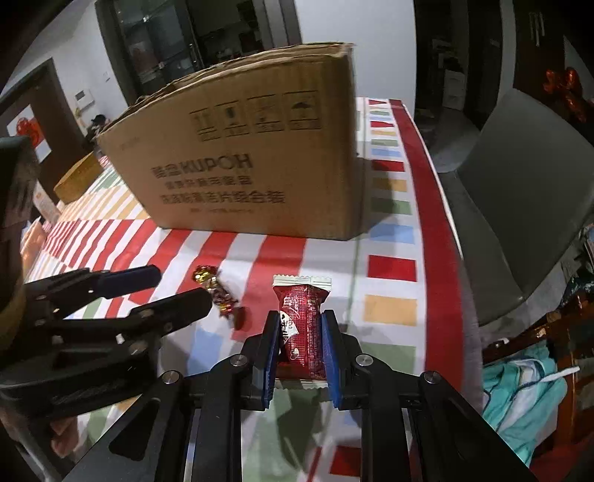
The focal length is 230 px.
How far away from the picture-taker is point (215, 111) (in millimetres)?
109

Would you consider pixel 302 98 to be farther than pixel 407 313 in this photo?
No

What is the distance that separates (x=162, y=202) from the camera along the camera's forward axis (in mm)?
200

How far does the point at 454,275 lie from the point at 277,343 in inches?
6.03

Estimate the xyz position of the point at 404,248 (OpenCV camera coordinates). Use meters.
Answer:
(0.089, -0.006, 0.182)

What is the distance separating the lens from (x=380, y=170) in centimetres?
25.1

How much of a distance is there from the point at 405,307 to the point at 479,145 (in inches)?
23.65

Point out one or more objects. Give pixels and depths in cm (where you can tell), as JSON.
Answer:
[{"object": "grey chair", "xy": [520, 193]}, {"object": "woven basket", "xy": [80, 178]}, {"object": "red snack packet", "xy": [303, 326], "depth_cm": 10.7}]

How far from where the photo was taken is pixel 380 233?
195 mm

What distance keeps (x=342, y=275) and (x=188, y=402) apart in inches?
5.61

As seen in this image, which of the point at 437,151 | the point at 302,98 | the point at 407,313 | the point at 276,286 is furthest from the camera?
the point at 437,151

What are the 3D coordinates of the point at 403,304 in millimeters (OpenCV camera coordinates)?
(76, 36, 155)

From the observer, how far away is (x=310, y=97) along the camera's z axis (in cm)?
9.5

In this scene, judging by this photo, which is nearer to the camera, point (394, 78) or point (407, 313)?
point (407, 313)

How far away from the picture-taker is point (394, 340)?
14.0 cm

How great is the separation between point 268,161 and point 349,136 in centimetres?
5.3

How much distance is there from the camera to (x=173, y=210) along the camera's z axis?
8.28 inches

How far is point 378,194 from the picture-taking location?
0.23 m
